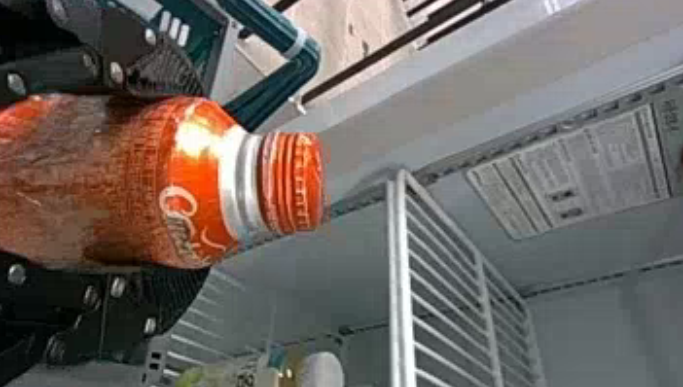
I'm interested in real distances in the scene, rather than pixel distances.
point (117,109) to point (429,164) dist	10.5 inches.
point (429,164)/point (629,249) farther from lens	Point (629,249).
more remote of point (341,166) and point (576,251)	Point (576,251).
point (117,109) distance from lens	5.3 inches.
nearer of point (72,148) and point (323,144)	Point (72,148).
